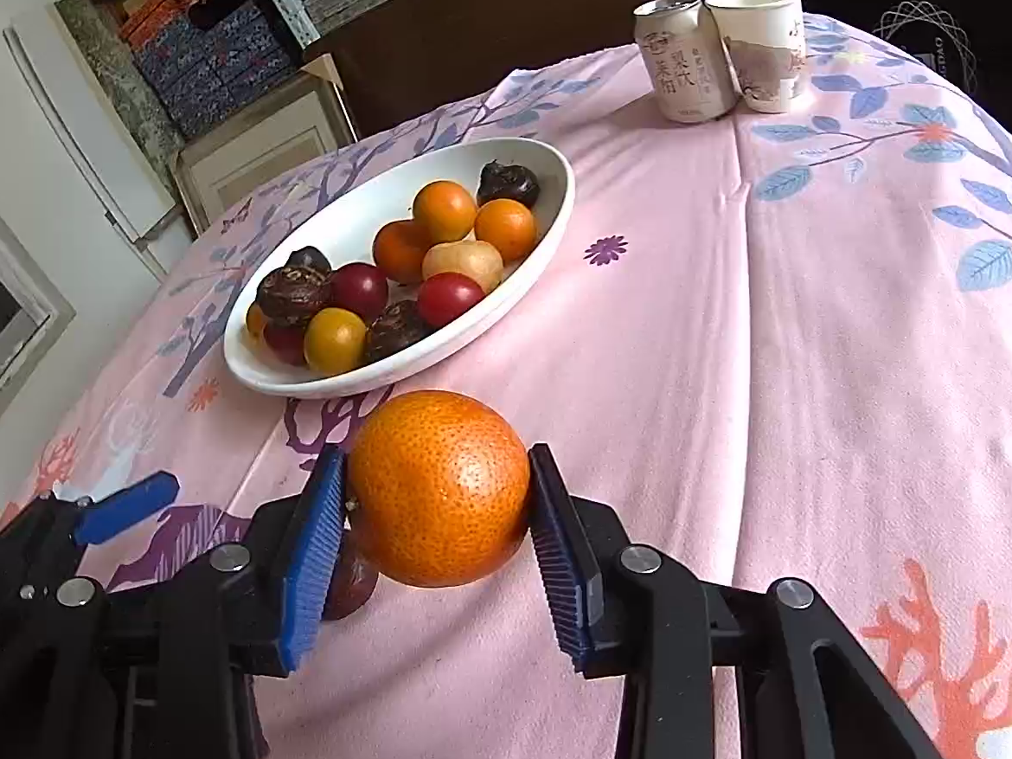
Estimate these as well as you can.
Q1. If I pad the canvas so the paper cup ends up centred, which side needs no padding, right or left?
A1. Left

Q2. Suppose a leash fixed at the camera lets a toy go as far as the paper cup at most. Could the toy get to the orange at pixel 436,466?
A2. Yes

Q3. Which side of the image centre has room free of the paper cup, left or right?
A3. Left

